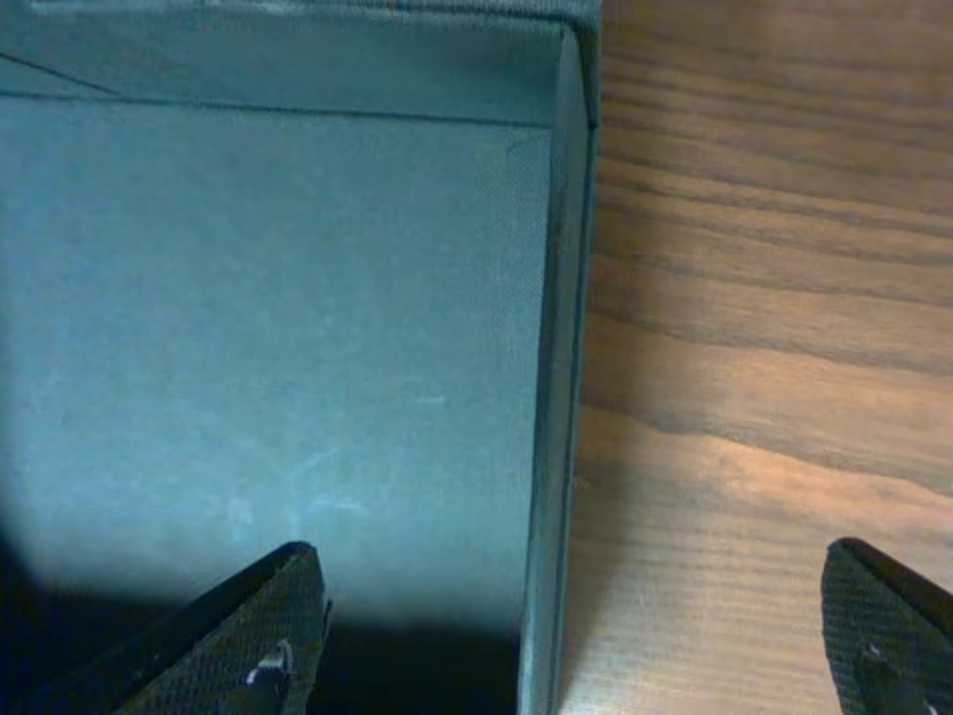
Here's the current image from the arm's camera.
Alignment to the box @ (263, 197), two components please: lateral and vertical. Give it in inches.
Answer: 3.2 left, then 1.5 up
How far forward until the jaws are level with the box, in inches?
Answer: 3.9
